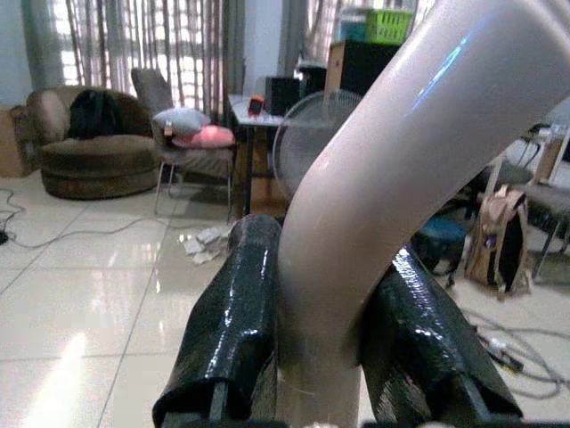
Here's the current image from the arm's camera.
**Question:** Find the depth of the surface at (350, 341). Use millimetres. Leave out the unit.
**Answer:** 74

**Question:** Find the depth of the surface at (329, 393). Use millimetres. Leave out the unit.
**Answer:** 81

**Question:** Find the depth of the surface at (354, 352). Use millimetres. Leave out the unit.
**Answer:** 77

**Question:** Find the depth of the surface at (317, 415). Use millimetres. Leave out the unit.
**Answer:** 82

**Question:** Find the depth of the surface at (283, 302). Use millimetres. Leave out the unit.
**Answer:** 74

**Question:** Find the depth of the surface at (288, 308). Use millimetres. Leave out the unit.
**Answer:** 74

